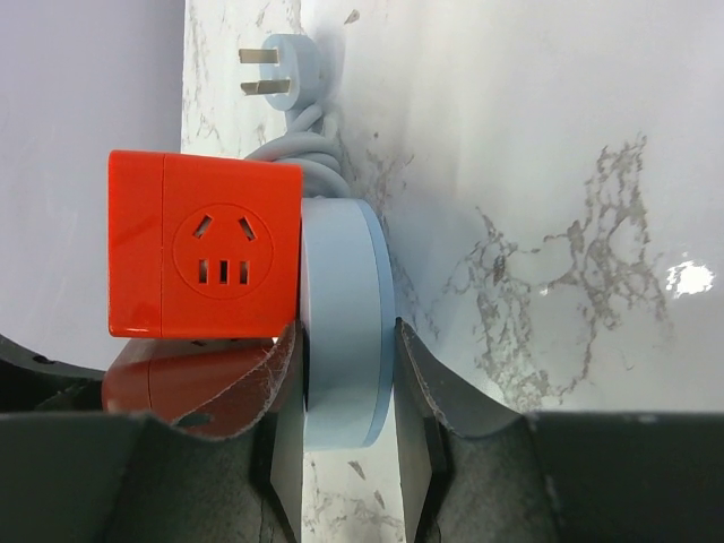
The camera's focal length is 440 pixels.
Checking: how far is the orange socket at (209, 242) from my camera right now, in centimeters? roughly 13.7 cm
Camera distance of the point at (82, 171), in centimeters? roughly 45.6 cm
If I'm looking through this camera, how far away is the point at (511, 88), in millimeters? roughly 147 mm
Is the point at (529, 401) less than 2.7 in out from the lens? no
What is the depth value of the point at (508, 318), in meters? roughly 0.154 m
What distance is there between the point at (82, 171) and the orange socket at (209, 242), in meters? roughly 0.412 m
